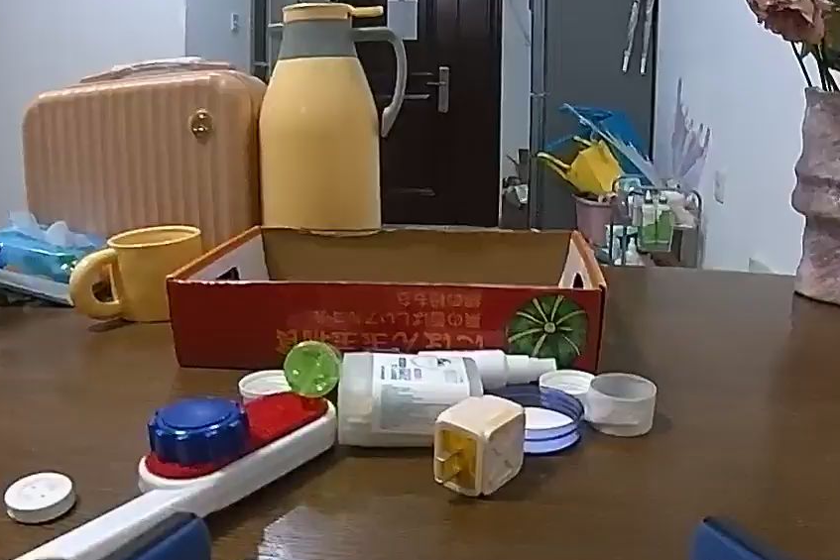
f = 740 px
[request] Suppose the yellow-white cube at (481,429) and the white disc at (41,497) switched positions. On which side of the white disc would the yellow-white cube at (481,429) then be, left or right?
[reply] Left.
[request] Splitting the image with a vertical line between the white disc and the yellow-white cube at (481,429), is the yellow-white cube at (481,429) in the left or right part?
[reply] Right.
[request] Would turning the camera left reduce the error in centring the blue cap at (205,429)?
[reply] Yes.
